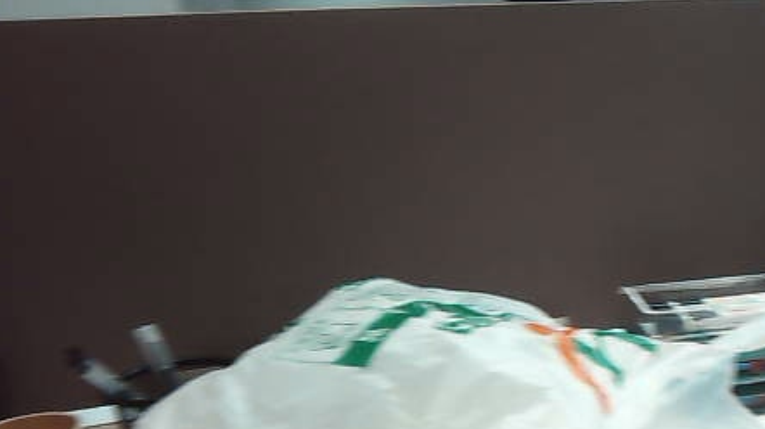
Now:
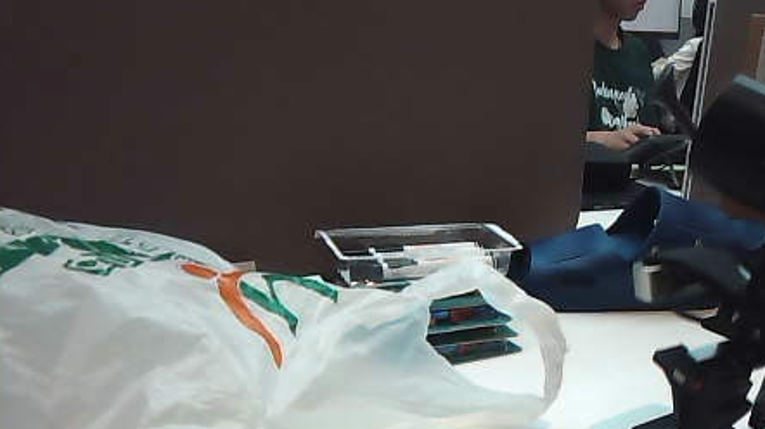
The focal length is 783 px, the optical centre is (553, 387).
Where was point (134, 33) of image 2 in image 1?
[475, 121]
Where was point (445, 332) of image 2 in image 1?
[747, 384]
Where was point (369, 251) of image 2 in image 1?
[669, 304]
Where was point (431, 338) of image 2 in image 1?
[735, 389]
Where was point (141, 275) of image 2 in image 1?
[495, 334]
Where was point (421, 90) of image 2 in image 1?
[723, 146]
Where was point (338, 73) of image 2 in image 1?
[646, 138]
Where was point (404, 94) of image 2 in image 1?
[706, 151]
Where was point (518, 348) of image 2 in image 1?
out of view
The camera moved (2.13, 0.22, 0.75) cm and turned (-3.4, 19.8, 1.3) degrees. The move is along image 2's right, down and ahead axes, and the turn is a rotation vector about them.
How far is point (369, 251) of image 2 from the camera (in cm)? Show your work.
Match in image 1: (669, 304)
Lens distortion: small
Corrected for the turn = (669, 304) rotated by (3.4, -19.8, -1.3) degrees = (393, 256)
Parallax in x = 393 - 369 = 24 px
Pixels from centre = 393 - 553 = -160 px
Depth = (focal length * move right - pixels from centre * move ahead) / parallax = (783 * 2.13 - (-160) * 0.75) / 24 = (1667.79 - (-120)) / 24 = 1787.79 / 24 = 74.5 cm
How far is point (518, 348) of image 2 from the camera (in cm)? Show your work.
Match in image 1: out of view, so can't triangulate
Estimated depth ~ 72.8 cm
